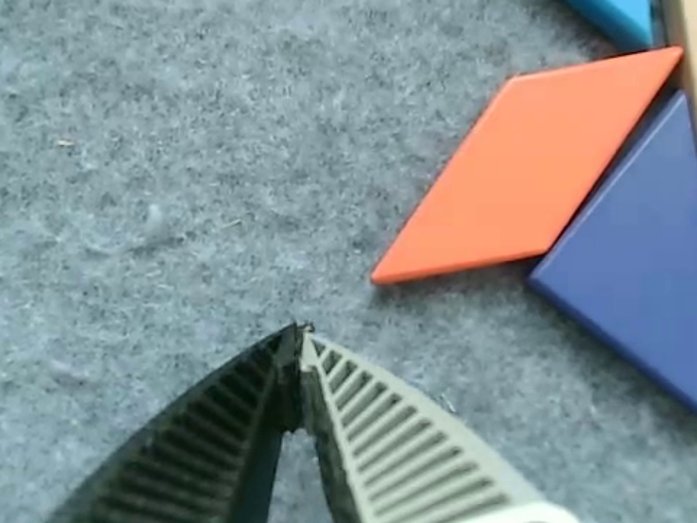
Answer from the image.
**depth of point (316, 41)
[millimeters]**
Approx. 141 millimeters

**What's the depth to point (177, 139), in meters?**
Approx. 0.142 meters

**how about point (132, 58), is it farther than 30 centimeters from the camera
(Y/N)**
N

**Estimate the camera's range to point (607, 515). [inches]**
Approx. 5.0 inches

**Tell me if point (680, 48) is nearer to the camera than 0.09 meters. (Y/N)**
N

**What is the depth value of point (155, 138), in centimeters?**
Approx. 14.3 centimeters

